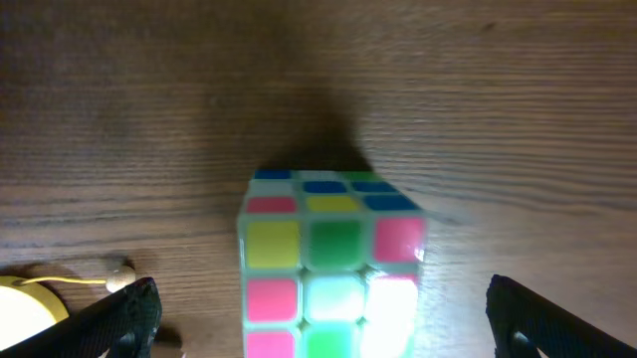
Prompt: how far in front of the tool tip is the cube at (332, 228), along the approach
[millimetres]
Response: That'd be 9 mm.

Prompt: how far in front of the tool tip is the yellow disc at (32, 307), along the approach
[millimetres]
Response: That'd be 33 mm.

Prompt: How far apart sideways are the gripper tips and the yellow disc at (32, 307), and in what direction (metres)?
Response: Should be 0.126 m to the left.

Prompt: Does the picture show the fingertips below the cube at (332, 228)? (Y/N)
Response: Y.

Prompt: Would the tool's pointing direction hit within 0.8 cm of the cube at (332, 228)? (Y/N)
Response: N

